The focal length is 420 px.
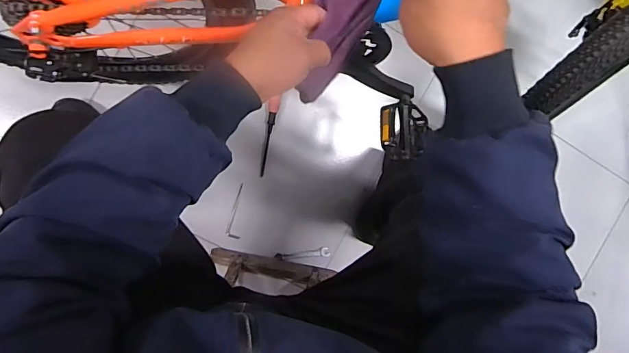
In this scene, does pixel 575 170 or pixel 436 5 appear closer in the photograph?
pixel 436 5

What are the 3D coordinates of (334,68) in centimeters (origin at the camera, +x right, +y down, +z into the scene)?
(2.1, -11.9, 46.0)

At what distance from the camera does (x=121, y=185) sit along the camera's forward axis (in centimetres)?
32.1

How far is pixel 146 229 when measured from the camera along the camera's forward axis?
1.148ft

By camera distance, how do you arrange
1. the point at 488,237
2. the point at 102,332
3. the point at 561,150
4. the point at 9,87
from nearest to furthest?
the point at 102,332 → the point at 488,237 → the point at 9,87 → the point at 561,150

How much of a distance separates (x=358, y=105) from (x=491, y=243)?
74.8 cm

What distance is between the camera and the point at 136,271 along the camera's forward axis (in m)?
0.353

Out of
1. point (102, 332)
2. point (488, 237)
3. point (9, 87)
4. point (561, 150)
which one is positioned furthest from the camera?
point (561, 150)

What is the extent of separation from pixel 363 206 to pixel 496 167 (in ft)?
2.053

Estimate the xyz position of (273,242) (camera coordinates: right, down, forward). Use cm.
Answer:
(-9.1, 14.5, 91.6)

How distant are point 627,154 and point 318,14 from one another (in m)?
0.987

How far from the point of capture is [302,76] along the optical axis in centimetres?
40.9

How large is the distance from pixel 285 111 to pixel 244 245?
300 millimetres

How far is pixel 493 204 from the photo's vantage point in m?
0.337

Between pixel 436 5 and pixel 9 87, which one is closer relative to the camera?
pixel 436 5

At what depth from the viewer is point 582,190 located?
101.8 centimetres

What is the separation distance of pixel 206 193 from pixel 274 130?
195 millimetres

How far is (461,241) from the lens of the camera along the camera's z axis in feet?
1.208

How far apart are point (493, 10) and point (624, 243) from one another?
101.1 centimetres

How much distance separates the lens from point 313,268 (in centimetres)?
93.6

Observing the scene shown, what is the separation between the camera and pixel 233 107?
0.393m

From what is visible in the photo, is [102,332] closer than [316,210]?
Yes

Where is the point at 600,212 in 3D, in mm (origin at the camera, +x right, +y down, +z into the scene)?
(704, 89, 1031)
